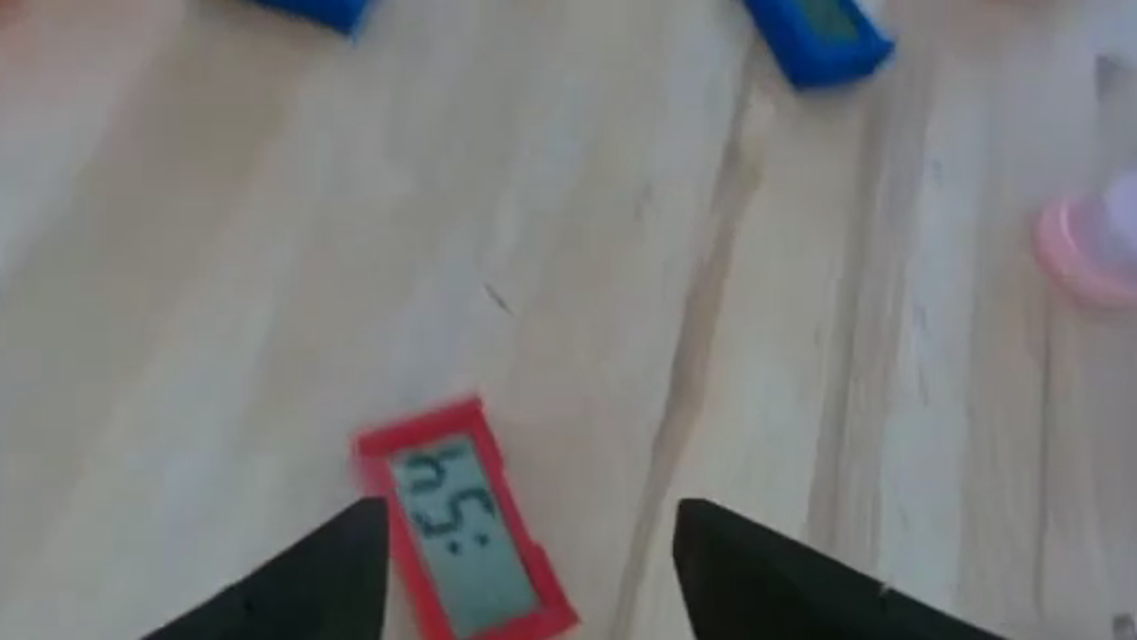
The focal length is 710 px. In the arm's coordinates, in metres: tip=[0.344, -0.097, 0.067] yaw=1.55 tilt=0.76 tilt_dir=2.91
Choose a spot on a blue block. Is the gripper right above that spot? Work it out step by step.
Blue block: pixel (830, 46)
Spot straight below the gripper: (457, 583)
Offset right in the image ≈ 0.131 m
Offset up in the image ≈ 0.186 m
Image right, in the arm's axes = (cos(yaw), sin(yaw)) = (cos(1.55), sin(1.55)) = (0.021, 1.000)
Image up, in the arm's axes = (-sin(yaw), cos(yaw)) = (-1.000, 0.021)
Move = offset right × image right + offset up × image up = 0.131 × (0.021, 1.000) + 0.186 × (-1.000, 0.021) = (-0.183, 0.135) m
Goal = tip + move = (0.344, -0.097) + (-0.183, 0.135) = (0.161, 0.038) m
Length of the move = √((-0.183)² + 0.135²) = 0.227 m
Lined up (within 0.02 m)? 0.227 ≥ 0.02, so no
